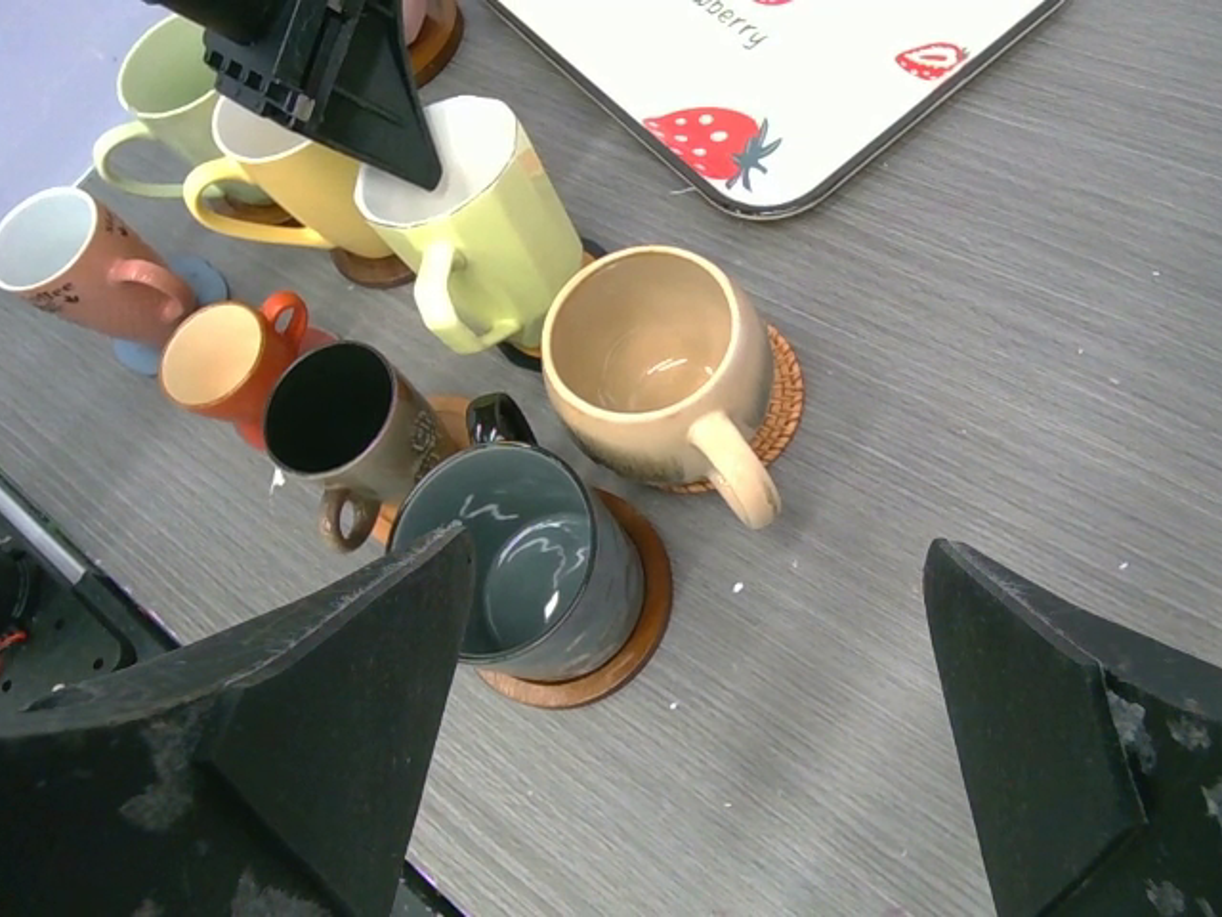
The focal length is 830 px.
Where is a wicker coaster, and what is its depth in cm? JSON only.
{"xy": [552, 696], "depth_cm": 38.4}
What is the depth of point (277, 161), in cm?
41.2
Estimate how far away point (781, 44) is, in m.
0.511
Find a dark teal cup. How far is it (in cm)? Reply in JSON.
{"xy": [526, 648], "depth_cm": 30.5}
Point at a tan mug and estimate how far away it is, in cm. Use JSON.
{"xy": [659, 367], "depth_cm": 42.5}
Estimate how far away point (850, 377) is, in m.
0.423
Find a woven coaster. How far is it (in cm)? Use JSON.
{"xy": [436, 42], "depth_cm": 56.5}
